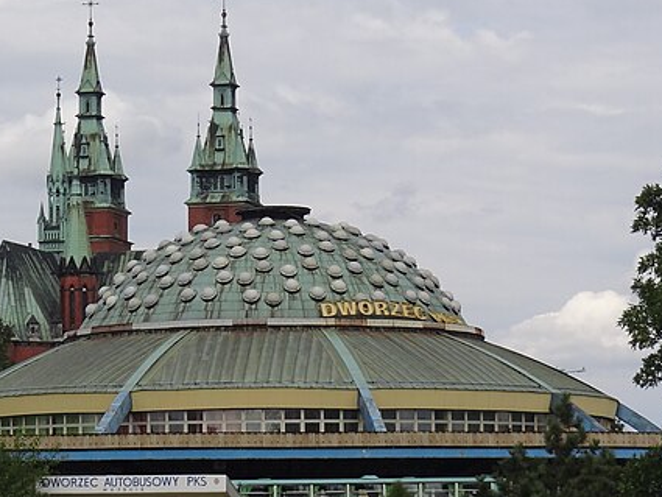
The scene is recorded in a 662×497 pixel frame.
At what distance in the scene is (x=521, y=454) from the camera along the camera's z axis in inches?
2159

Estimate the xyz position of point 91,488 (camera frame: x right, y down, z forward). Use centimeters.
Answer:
(-663, 663, 5704)

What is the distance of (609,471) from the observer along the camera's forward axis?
51804 mm

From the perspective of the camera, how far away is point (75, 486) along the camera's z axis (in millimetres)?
57116

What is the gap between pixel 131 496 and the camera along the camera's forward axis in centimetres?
5658

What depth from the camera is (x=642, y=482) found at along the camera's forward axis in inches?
1783

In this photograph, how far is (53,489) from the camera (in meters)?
57.2

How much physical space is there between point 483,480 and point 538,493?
16.2 feet

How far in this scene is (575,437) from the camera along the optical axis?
181 feet

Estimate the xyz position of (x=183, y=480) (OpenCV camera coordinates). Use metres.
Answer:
(-3.96, 6.21, 55.31)

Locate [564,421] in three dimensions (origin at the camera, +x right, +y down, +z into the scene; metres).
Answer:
(6.42, 4.76, 57.22)

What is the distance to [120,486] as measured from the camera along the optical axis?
5641cm

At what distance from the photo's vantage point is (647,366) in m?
44.7
